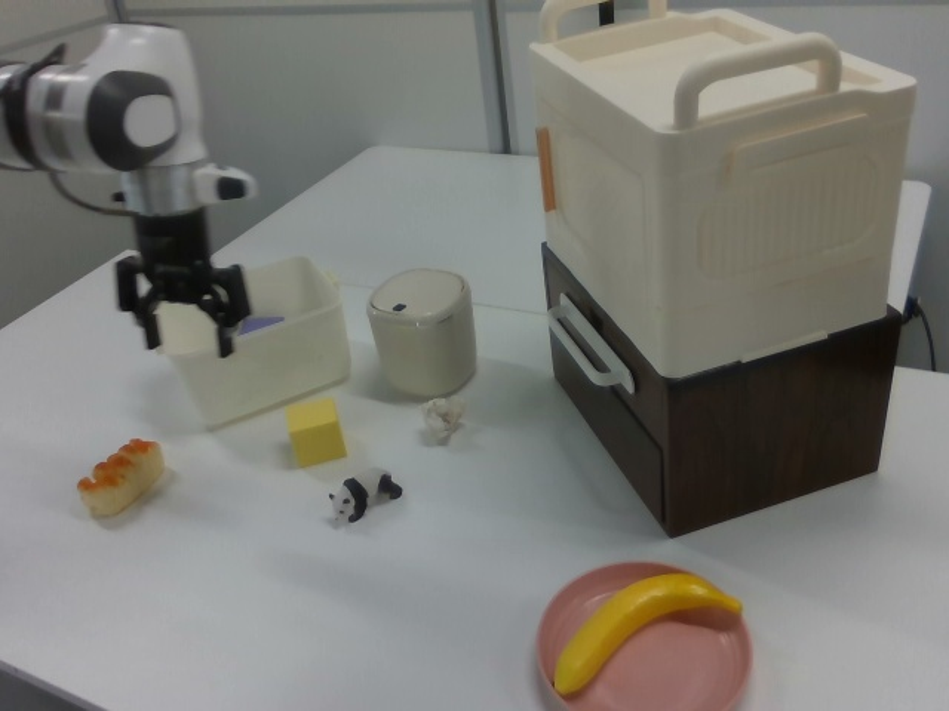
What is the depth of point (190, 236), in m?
0.936
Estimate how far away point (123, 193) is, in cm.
91.5
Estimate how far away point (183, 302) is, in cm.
98.0
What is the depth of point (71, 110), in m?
0.780
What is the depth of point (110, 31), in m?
0.842
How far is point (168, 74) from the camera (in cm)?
86.3
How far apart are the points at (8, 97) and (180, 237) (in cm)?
20.2
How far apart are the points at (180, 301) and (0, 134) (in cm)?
24.5
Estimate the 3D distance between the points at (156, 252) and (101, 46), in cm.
20.6
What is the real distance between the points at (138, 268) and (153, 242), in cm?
7.3
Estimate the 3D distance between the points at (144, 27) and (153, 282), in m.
0.263
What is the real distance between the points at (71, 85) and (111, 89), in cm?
3.4
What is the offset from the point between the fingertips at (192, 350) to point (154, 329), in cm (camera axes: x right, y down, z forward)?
-4.3, -2.4, 0.3
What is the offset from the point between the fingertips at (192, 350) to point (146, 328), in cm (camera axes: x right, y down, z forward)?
-4.9, -2.5, -0.9
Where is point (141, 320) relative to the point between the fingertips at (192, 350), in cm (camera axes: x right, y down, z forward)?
-5.5, -3.3, -0.6
